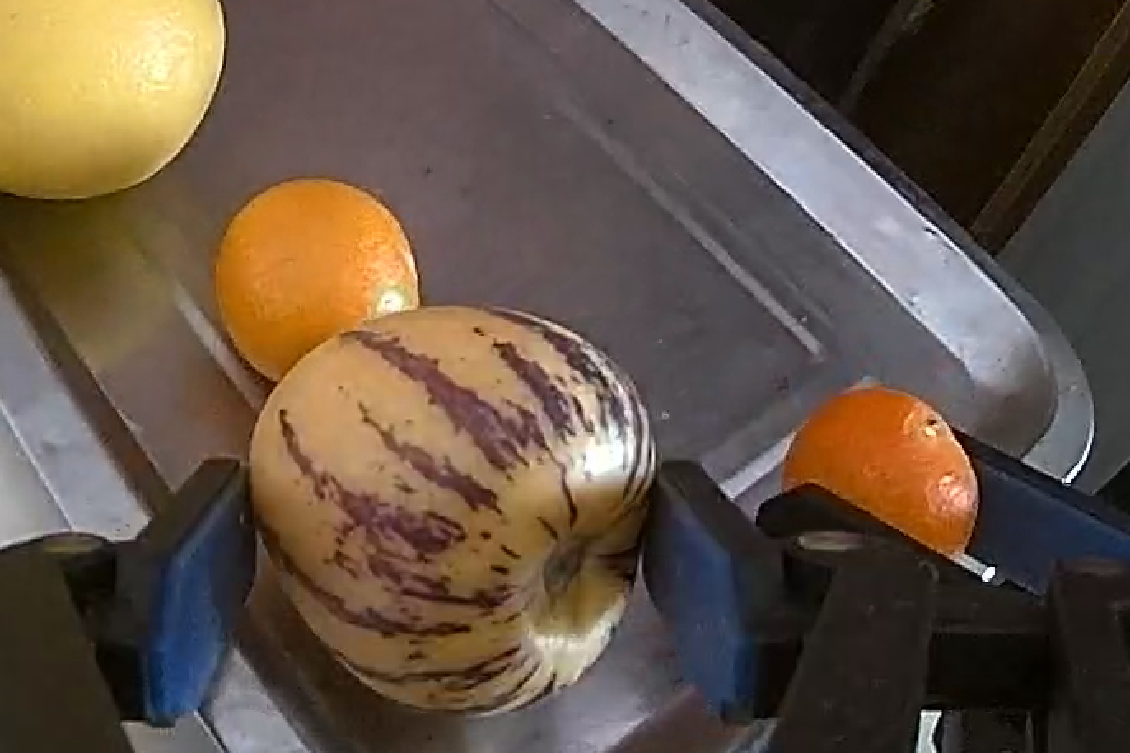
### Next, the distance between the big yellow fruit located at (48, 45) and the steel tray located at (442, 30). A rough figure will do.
0.12 m

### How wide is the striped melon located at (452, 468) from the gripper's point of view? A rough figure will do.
0.04 m

